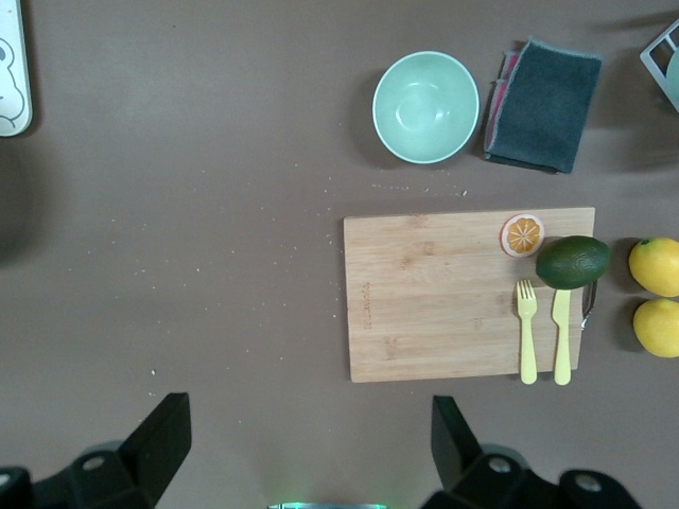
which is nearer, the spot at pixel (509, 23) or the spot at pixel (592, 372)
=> the spot at pixel (509, 23)
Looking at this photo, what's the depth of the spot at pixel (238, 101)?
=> about 0.505 m
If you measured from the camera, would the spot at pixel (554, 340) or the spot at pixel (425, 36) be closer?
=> the spot at pixel (425, 36)
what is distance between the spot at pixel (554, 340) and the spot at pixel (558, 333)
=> about 0.013 m
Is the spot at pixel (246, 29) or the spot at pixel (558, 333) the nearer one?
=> the spot at pixel (246, 29)
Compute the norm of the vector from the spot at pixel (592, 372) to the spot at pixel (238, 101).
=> about 0.629 m
